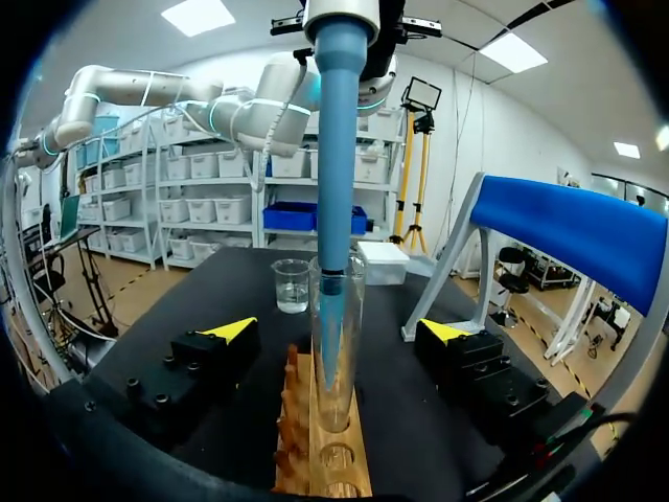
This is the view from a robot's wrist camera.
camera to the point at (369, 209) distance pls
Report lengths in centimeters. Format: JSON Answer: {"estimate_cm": 228.7}
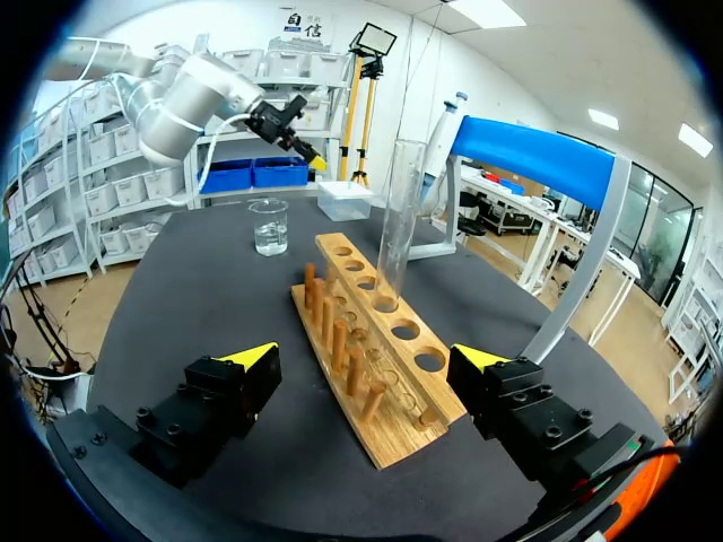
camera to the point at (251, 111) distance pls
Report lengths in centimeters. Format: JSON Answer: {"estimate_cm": 33.7}
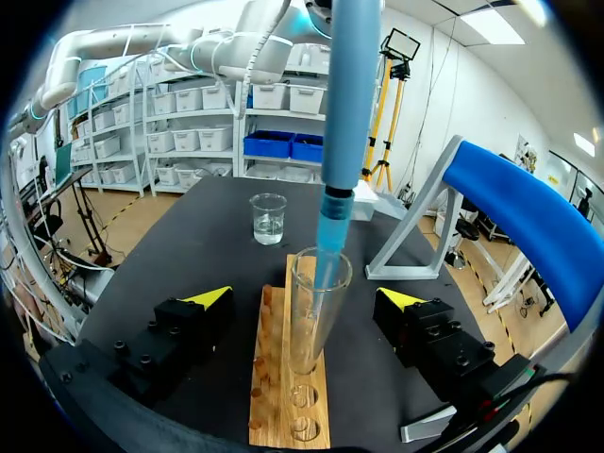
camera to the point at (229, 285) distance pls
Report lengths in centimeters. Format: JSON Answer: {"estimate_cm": 28.7}
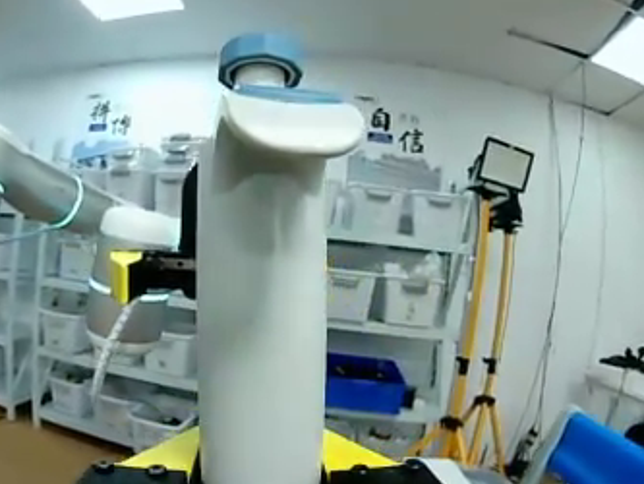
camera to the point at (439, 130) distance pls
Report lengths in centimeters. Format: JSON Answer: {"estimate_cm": 252.9}
